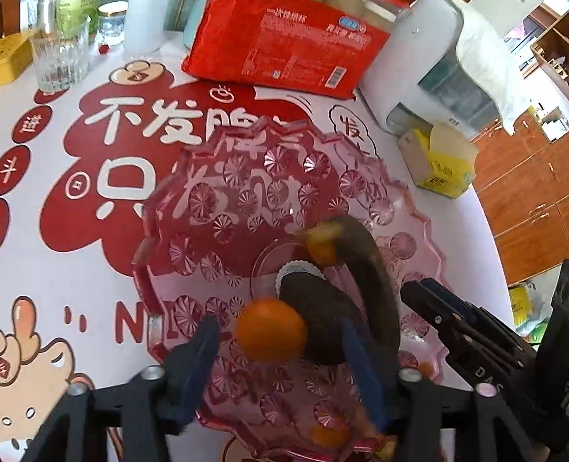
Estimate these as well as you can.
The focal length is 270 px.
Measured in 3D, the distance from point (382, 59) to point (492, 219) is 1670 mm.
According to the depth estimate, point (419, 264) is 258 mm from the camera.
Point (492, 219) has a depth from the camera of 1476 mm.
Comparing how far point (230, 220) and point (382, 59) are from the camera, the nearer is point (230, 220).
